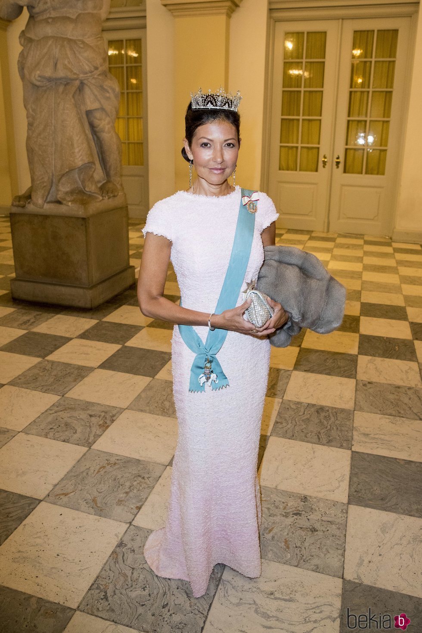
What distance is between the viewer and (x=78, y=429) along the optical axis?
271 centimetres

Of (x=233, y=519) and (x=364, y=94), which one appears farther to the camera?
(x=364, y=94)

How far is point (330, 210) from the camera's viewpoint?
8.37 metres

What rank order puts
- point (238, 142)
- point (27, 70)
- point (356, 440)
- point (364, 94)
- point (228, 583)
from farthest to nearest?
point (364, 94) → point (27, 70) → point (356, 440) → point (228, 583) → point (238, 142)

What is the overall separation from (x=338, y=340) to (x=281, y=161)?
5.21 metres

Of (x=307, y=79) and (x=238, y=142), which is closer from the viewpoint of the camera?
(x=238, y=142)

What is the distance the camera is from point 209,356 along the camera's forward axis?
1.50 m

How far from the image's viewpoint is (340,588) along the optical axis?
179 cm

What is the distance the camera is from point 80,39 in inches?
165

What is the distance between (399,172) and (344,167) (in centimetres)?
88

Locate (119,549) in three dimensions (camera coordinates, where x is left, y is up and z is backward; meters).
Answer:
(0.35, -0.88, -1.94)

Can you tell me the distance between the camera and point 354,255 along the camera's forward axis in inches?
268

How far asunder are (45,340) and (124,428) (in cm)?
145

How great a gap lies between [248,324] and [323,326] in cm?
32

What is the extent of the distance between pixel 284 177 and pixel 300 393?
6.03 metres

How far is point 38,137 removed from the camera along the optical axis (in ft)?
14.2

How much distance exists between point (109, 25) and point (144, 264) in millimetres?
8588

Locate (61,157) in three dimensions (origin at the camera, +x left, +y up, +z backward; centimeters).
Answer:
(126, 135, -434)

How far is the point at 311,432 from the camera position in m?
2.73

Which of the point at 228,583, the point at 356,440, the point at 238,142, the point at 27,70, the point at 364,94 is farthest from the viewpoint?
the point at 364,94

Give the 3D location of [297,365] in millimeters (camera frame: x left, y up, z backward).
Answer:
(-598, -341, -3547)

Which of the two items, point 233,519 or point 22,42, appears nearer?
point 233,519

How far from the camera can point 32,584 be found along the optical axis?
1.79m
